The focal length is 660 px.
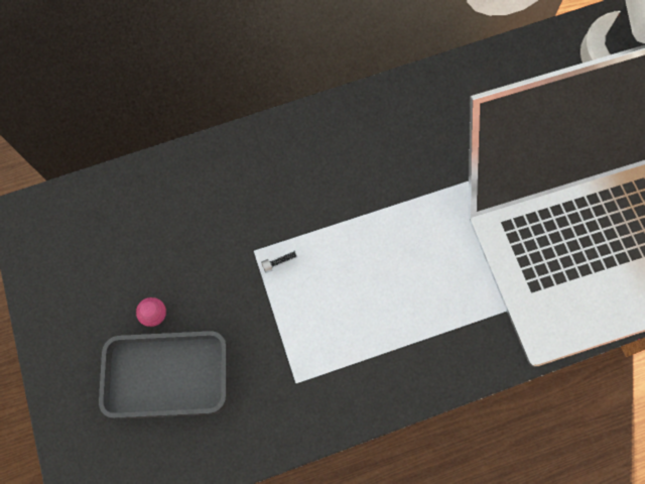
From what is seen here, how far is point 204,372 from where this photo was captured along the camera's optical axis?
35.68 inches

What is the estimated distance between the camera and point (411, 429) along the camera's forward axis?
161.7 cm

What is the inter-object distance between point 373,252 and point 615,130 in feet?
1.22

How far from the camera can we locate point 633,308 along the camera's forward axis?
910 millimetres

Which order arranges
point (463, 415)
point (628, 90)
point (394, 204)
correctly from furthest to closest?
1. point (463, 415)
2. point (394, 204)
3. point (628, 90)

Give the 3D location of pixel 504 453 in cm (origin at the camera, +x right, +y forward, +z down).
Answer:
(43.7, 159.3, 50.7)

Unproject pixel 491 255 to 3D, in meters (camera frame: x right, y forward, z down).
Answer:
(0.239, 0.940, 0.019)

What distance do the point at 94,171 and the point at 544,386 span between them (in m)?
1.19

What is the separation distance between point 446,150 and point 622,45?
0.982 ft

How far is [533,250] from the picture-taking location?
94.1cm

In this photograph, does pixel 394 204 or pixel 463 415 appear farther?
pixel 463 415

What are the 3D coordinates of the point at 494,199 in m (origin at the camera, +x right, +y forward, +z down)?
(0.245, 0.944, -0.061)

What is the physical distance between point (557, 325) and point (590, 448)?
849 mm

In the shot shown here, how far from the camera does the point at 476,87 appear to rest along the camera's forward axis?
3.425ft

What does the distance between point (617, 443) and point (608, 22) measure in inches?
40.58

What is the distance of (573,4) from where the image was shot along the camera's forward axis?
2.01m

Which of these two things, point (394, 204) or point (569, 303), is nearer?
point (569, 303)

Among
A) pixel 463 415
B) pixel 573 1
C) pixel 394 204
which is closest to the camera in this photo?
pixel 394 204

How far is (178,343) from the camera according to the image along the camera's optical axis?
92.0 cm

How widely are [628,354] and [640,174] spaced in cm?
82.1

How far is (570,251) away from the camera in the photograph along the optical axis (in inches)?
36.93

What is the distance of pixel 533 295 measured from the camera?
0.92 metres
